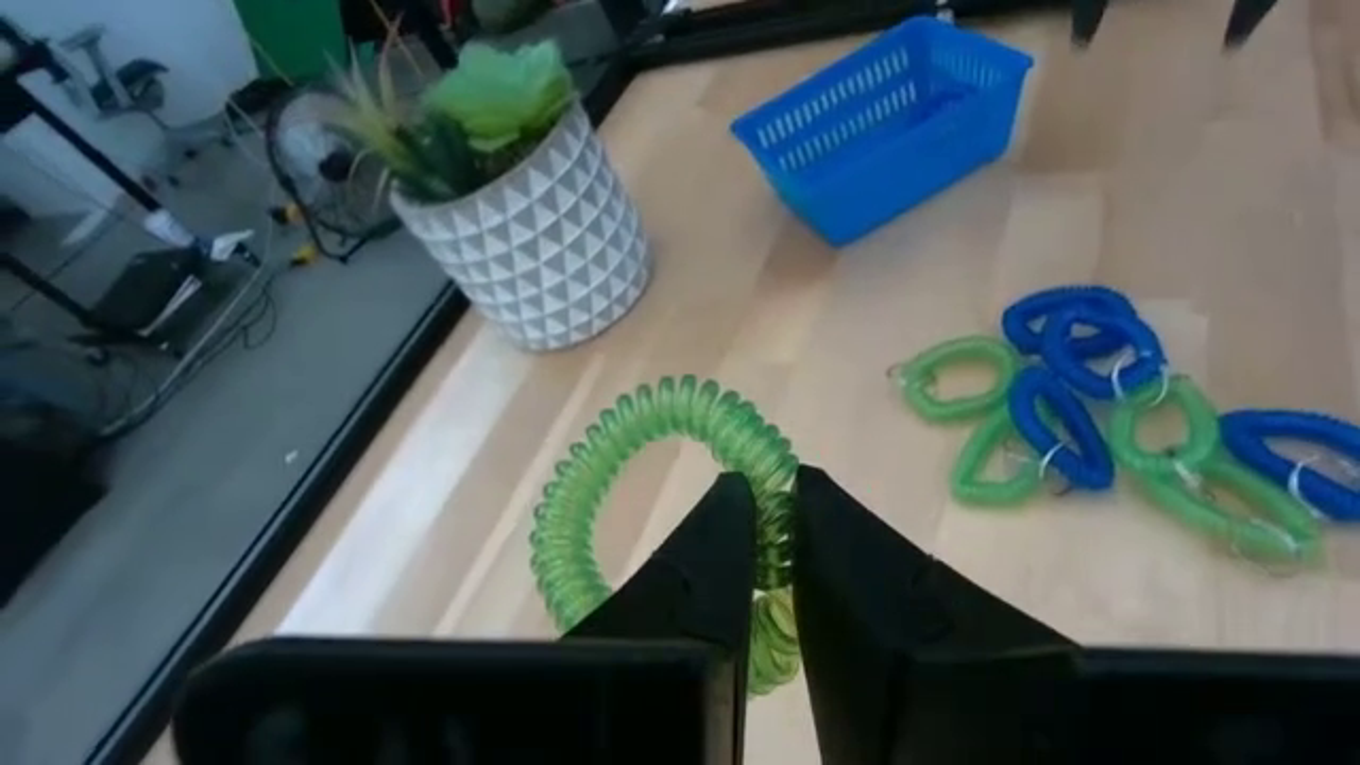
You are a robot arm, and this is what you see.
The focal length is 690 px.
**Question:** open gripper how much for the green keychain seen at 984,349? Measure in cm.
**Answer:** 5.4cm.

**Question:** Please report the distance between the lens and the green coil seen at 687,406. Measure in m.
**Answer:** 0.117m.

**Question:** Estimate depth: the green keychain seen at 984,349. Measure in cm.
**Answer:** 34.2cm.

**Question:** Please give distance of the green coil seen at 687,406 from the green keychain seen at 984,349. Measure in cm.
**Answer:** 27.1cm.

